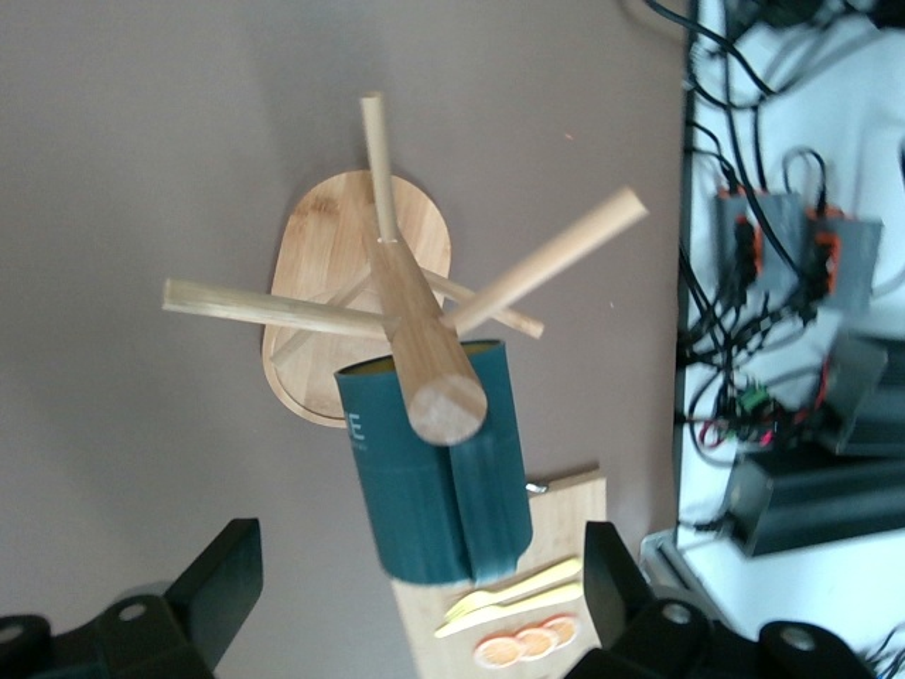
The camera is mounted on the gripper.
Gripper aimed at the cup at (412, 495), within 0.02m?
yes

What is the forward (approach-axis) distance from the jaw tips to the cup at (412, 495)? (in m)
approx. 0.057m

